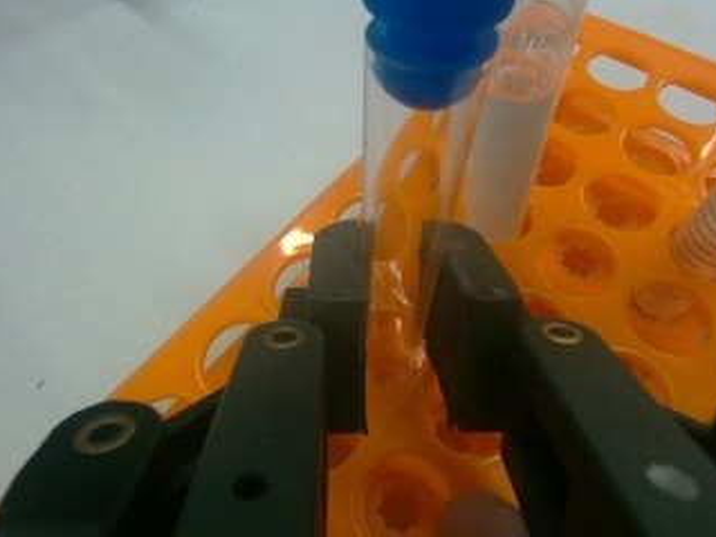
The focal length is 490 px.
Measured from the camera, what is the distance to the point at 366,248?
0.078 meters

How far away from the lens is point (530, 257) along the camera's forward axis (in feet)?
0.380

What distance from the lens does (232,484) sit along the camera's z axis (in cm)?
4.8

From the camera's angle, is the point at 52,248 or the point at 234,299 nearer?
the point at 234,299

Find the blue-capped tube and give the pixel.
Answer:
(411, 167)

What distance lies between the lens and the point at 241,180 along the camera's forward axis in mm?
193

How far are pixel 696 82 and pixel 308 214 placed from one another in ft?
0.395

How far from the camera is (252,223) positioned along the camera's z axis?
183 millimetres

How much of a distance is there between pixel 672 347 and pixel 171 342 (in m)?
0.113

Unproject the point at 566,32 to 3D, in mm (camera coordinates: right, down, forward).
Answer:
(32, -36, 73)

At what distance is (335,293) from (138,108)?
184 mm

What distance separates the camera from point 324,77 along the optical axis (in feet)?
0.719

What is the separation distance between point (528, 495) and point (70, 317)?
158 mm

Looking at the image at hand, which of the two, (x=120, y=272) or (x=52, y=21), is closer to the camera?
(x=120, y=272)

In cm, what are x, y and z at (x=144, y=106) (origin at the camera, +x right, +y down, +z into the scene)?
(-9.5, -7.2, 21.6)

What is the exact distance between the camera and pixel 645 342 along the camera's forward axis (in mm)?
110

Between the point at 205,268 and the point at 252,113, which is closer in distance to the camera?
the point at 205,268

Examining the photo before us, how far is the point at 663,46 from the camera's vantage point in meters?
0.148
